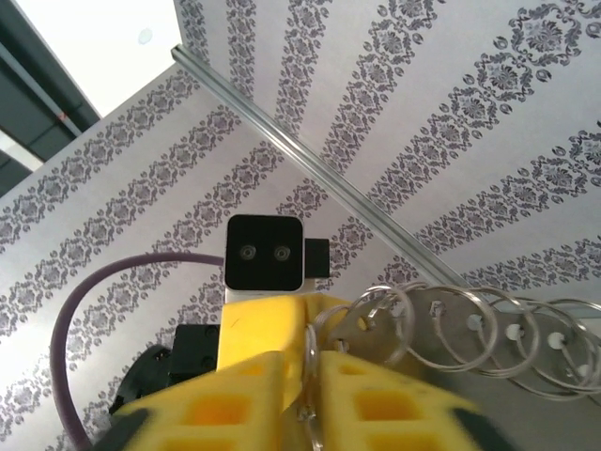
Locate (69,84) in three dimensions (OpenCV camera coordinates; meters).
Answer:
(-1.447, -0.911, 2.292)

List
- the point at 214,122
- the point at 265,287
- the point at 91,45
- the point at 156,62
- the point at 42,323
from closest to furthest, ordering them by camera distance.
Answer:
the point at 265,287 < the point at 42,323 < the point at 214,122 < the point at 91,45 < the point at 156,62

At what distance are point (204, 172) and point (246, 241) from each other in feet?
2.20

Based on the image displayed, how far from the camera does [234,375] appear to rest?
7.7 cm

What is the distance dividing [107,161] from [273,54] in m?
0.43

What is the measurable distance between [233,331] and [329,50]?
550mm

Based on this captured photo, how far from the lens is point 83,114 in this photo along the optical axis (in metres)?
2.55

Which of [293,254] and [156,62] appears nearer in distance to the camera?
[293,254]

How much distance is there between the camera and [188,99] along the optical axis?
86.8cm

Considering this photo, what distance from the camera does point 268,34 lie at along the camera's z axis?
0.64 meters

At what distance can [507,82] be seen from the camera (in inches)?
16.13

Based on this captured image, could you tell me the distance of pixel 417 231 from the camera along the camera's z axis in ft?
2.58

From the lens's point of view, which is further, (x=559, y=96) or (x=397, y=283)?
(x=397, y=283)

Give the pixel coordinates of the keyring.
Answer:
[451,324]

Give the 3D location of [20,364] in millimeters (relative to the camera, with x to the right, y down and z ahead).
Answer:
(-526, 252, 685)

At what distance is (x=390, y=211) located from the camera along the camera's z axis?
0.80 meters

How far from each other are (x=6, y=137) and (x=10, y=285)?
1.69 metres

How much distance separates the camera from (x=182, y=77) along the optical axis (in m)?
0.88
